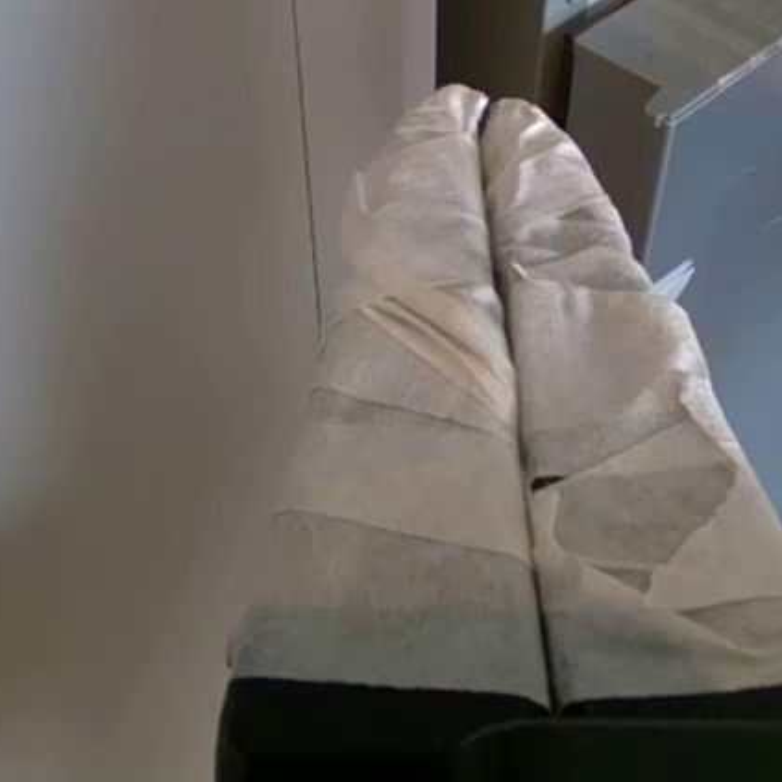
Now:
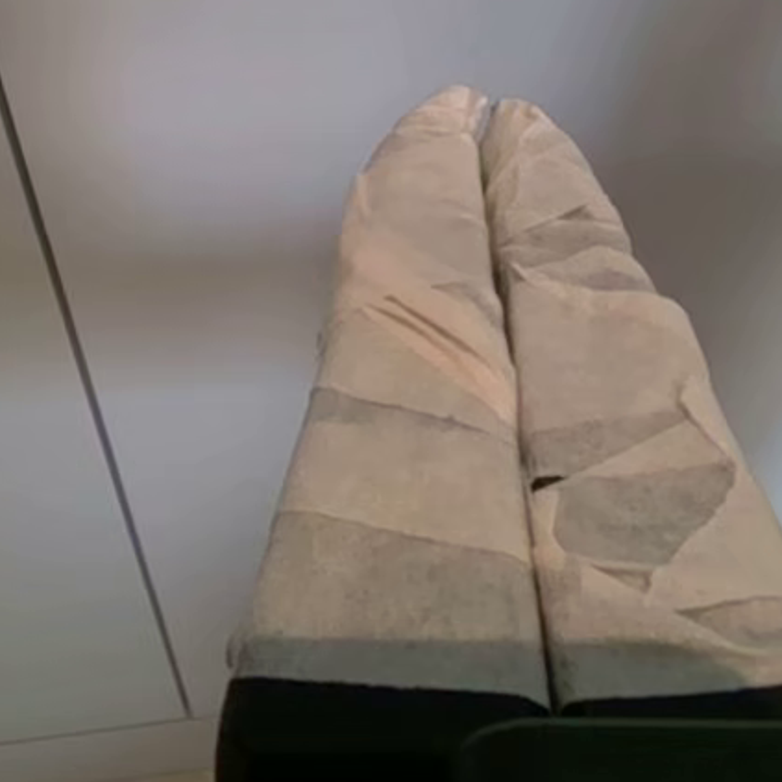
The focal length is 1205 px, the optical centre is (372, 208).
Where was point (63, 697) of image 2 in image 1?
out of view
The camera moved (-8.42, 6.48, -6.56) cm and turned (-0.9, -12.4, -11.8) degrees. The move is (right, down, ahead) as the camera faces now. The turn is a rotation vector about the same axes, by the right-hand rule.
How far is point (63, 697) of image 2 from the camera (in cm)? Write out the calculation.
Match in image 1: out of view, so can't triangulate
Depth by eye ≈ 87.6 cm
